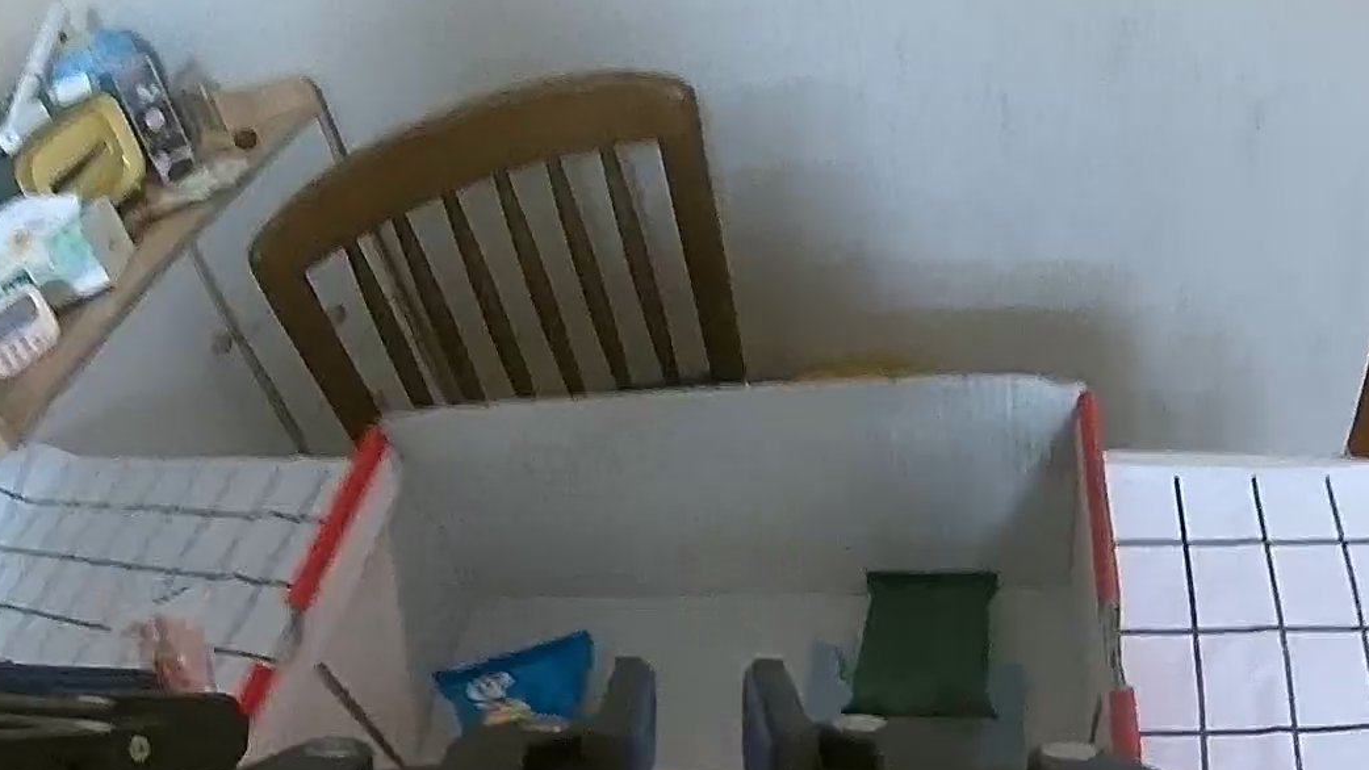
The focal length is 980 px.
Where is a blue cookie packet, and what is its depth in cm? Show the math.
Location: (540, 681)
Opposite edges: (454, 709), (588, 672)
Apparent size = √((588 - 454)² + (709 - 672)²) = 139 px
Actual size ≈ 5.6 cm
Depth = focal length × actual size / apparent size = 980 × 5.6 / 139 = 39.5 cm
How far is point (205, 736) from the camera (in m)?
0.159
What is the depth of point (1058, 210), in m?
1.059
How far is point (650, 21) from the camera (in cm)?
98.5
